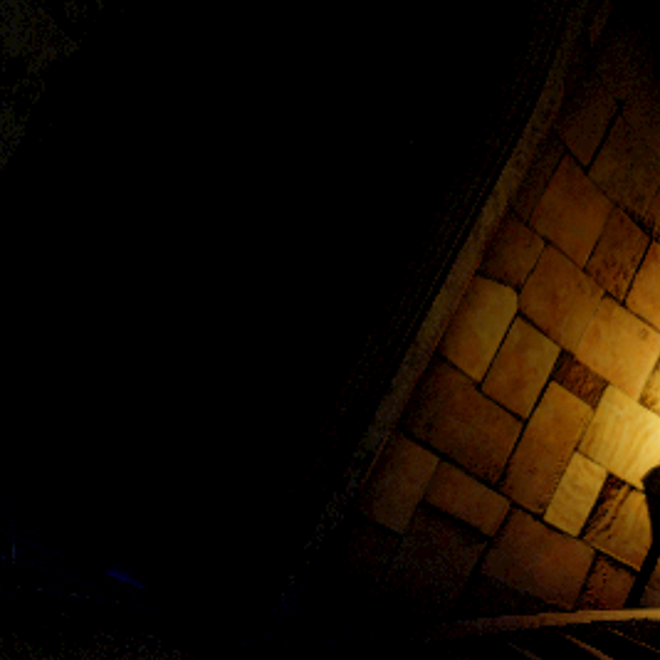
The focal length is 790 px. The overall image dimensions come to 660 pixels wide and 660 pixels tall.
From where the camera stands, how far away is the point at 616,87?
20.6ft

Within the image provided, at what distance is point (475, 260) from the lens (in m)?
5.49

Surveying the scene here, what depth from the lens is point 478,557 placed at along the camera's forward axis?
5.90 metres

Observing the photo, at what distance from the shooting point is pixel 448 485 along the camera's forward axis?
579 cm

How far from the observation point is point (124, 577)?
5.41 m

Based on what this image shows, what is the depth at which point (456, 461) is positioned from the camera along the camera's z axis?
581 centimetres

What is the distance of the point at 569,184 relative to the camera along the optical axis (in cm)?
611
